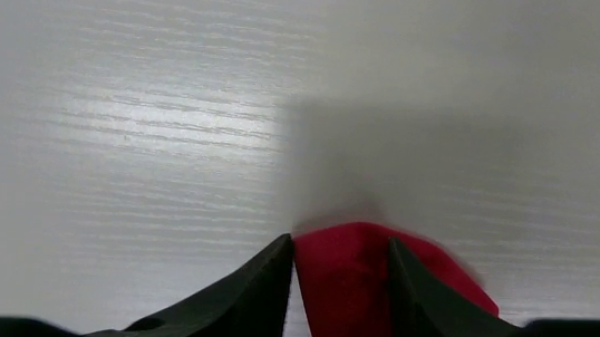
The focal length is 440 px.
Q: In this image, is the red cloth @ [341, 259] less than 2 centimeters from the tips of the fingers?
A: yes
